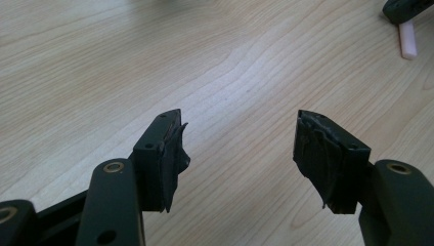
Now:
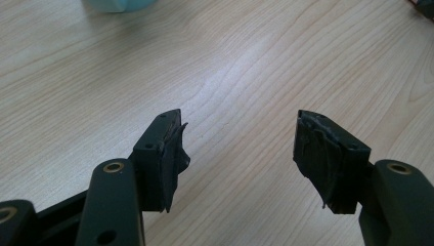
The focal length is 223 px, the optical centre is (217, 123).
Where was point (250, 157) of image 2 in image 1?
[269, 122]
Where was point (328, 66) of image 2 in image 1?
[346, 49]
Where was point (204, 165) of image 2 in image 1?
[226, 124]
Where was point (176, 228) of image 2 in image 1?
[198, 176]
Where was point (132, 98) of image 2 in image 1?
[165, 59]
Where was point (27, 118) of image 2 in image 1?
[71, 66]
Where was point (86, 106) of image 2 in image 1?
[123, 61]
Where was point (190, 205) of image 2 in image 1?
[212, 158]
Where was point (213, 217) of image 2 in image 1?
[232, 171]
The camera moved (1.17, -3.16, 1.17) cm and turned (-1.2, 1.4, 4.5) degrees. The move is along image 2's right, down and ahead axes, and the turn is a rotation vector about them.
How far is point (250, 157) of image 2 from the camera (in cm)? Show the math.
In image 1: (269, 122)
Lens distortion: small
Corrected for the turn = (269, 122) rotated by (1.2, -1.4, -4.5) degrees = (263, 114)
Parallax in y = 114 - 157 = -43 px
Pixels from centre = 114 - 123 = -9 px
Depth = (focal length × move down - pixels from centre × move ahead) / parallax = (223 × (-3.16) - (-9) × 1.17) / (-43) = (-704.68 - (-10.53)) / (-43) = -694.15 / (-43) = 16.1 cm
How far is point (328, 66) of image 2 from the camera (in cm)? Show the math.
In image 1: (346, 49)
Lens distortion: small
Corrected for the turn = (346, 49) rotated by (1.2, -1.4, -4.5) degrees = (333, 35)
Parallax in y = 35 - 66 = -31 px
Pixels from centre = 35 - 123 = -88 px
Depth = (focal length × move down - pixels from centre × move ahead) / parallax = (223 × (-3.16) - (-88) × 1.17) / (-31) = (-704.68 - (-102.96)) / (-31) = -601.72 / (-31) = 19.4 cm
